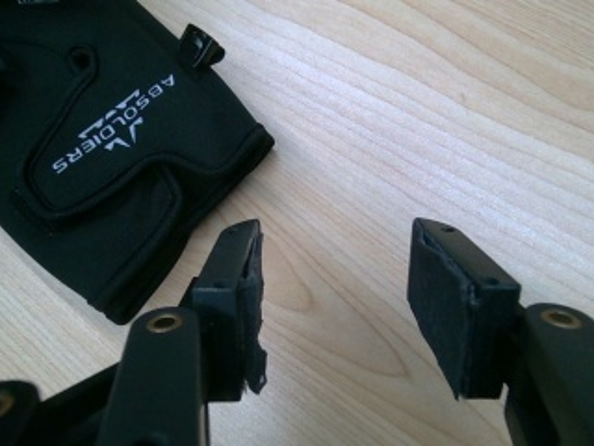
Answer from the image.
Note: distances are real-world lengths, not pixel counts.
distance the point at (554, 127) and the point at (180, 292)
Use a full sentence.
Answer: The Euclidean distance from the point at (554, 127) to the point at (180, 292) measures 15.8 cm.
Estimate how far from the lens the point at (322, 281) is. Use a full sentence.
Answer: In camera coordinates, the point at (322, 281) has a depth of 15.0 cm.
If I'm looking through this camera, how far away is the point at (0, 131)? Use a full sentence.
Answer: Seen from the camera, the point at (0, 131) lies at a depth of 15.3 cm.
please estimate depth for the point at (554, 127)
Use a full sentence.
Answer: The distance from the camera to the point at (554, 127) is 15.5 cm.
does the camera sit more than 30 cm from the point at (180, 292)
Answer: no
Estimate, in the real 3D scene, the distance from the point at (322, 281) to the point at (6, 274). Use a full sentence.
Answer: The actual distance between the point at (322, 281) and the point at (6, 274) is close to 12.7 cm.
i need the depth for the point at (36, 19)
Use a full sentence.
Answer: Along the camera's viewing axis, the point at (36, 19) is 16.1 cm out.
Kindly provide the distance between the point at (0, 131) and the point at (349, 121). Use a full sentence.
Answer: distance from the point at (0, 131) to the point at (349, 121) is roughly 13.4 cm
